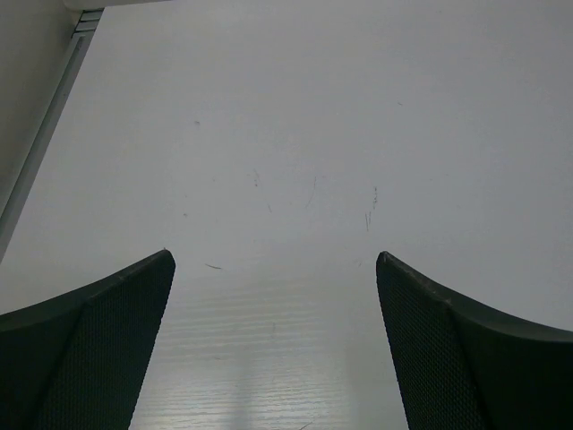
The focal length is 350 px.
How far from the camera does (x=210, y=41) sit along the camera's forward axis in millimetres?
455

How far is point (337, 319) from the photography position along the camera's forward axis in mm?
245

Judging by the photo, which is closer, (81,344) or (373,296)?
(81,344)

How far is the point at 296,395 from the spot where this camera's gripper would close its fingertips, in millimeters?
117

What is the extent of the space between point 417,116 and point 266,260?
0.216m

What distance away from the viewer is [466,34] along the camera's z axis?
43.2 cm

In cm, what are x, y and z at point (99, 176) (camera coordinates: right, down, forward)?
(-17.4, -3.9, 33.2)

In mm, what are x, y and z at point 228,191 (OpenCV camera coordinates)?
(-50, -24, 313)

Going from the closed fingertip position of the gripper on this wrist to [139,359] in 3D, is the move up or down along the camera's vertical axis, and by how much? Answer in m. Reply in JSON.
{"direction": "down", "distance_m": 0.030}

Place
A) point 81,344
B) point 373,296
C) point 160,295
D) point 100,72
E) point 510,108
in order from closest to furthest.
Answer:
point 81,344
point 160,295
point 373,296
point 510,108
point 100,72

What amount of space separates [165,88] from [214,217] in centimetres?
19.9

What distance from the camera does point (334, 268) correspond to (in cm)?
26.7

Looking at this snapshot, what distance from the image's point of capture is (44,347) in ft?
0.235

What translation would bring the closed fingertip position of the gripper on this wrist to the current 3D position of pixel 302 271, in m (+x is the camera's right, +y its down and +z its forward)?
(0.019, 0.024, 0.117)

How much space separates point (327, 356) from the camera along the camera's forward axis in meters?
0.231

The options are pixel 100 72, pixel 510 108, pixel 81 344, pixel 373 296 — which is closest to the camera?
pixel 81 344

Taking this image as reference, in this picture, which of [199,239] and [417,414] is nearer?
[417,414]

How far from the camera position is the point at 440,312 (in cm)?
8.6

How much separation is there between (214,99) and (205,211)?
0.151 meters

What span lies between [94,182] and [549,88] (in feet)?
1.541

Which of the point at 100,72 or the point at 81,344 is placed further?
the point at 100,72

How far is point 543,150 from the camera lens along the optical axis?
32.0 cm

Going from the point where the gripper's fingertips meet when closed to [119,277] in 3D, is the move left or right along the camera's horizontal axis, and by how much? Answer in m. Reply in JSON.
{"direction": "left", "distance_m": 0.046}

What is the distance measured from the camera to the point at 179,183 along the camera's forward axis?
1.056 ft

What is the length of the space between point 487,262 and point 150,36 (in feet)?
1.571

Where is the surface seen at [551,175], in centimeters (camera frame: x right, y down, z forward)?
(23.2, -3.7, 30.4)

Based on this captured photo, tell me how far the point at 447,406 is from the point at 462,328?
0.071 feet
